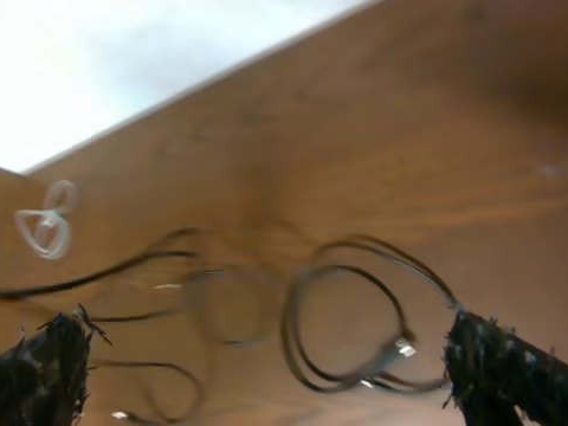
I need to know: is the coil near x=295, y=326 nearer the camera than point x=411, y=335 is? Nope
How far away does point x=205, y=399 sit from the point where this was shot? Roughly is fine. 529 millimetres
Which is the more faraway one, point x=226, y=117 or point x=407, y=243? Point x=226, y=117
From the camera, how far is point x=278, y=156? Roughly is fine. 568 millimetres
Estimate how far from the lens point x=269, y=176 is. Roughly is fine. 567 millimetres
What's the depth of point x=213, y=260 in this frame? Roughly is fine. 580 millimetres
